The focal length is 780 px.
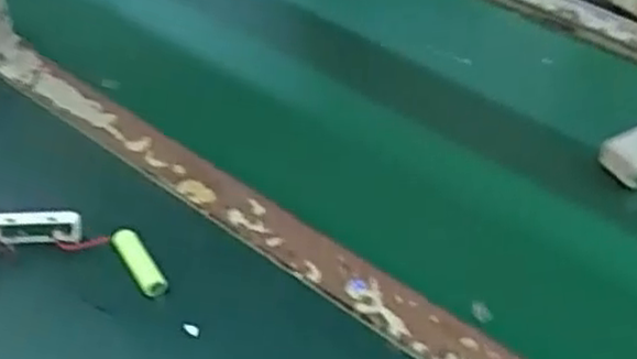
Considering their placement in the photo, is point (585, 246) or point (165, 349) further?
point (585, 246)

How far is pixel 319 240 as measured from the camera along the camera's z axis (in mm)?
565

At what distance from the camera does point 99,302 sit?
524 millimetres

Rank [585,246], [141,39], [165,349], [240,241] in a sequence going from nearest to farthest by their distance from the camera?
[165,349]
[240,241]
[585,246]
[141,39]

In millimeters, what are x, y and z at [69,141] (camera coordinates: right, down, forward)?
(-207, -32, 653)

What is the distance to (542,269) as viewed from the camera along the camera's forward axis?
25.65 inches

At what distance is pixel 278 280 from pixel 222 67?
30.4 cm

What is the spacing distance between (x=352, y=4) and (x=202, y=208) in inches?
23.45

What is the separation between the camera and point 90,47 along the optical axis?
87.0 centimetres

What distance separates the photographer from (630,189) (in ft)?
2.08

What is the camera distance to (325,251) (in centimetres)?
55.7

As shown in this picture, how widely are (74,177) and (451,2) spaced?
1.738 feet

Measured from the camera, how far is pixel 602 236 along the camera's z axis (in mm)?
628

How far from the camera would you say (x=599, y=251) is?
624 mm

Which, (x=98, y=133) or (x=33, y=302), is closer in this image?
(x=33, y=302)

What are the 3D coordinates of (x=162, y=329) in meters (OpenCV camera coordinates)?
(-0.100, 0.096, 0.508)

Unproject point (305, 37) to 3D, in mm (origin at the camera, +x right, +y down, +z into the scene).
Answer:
(-14, -150, 819)

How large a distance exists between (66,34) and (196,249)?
17.58 inches

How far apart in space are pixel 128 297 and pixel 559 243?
0.35 meters

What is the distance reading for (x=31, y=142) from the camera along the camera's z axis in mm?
647

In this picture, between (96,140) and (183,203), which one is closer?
(183,203)

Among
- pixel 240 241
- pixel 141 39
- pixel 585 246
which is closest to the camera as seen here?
pixel 240 241

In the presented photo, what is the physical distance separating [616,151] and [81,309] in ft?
1.40
